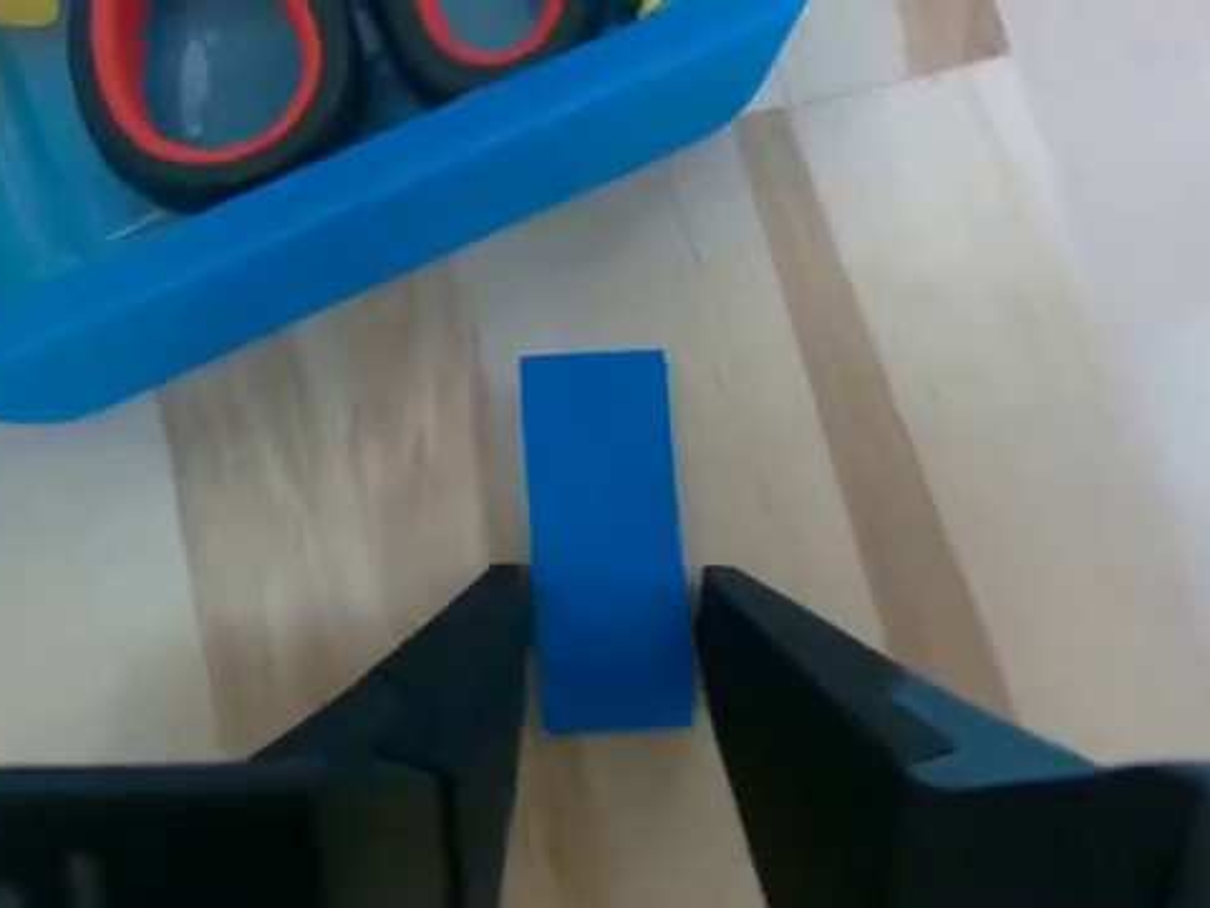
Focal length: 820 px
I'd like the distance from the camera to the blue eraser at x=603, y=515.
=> About 10.2 centimetres from the camera.
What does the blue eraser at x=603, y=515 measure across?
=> Somewhere near 1.9 centimetres.
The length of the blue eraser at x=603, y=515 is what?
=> It's 4.8 centimetres long.
